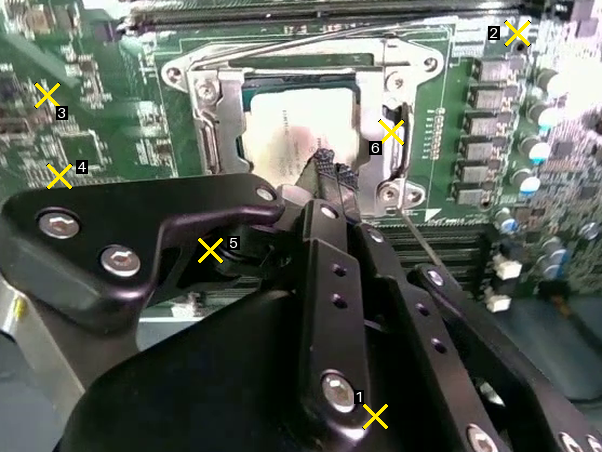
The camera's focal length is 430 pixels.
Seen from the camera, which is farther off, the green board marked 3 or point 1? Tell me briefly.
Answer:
The farther one is the green board marked 3.
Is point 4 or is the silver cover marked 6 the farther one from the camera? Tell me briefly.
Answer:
That would be point 4.
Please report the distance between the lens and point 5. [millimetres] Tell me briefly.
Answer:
Close to 109 mm.
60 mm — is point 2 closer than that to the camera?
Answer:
no
